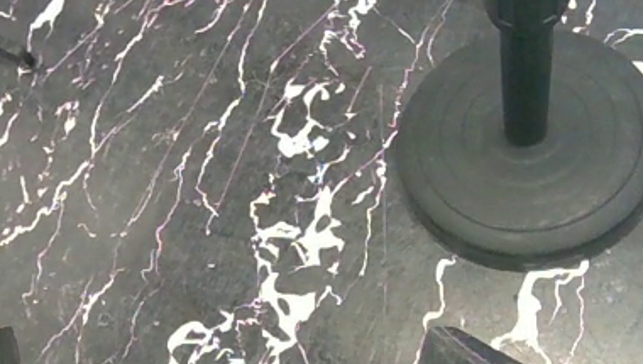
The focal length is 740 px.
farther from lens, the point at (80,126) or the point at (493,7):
The point at (80,126).
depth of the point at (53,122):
41.1 centimetres.
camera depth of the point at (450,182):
32.5 centimetres.
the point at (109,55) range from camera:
42.0 centimetres.
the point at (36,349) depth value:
35.9 centimetres.
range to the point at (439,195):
32.4 centimetres.
